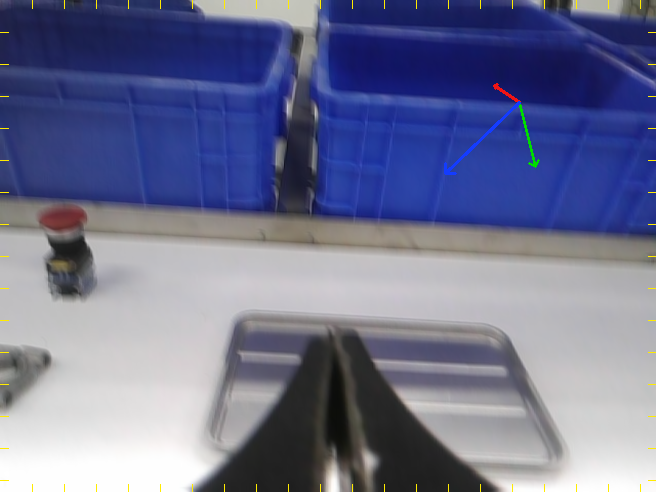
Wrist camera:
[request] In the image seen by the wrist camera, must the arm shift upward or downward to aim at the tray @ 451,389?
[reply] down
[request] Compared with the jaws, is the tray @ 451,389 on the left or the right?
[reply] right
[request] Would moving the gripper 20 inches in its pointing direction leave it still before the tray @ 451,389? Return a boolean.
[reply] false
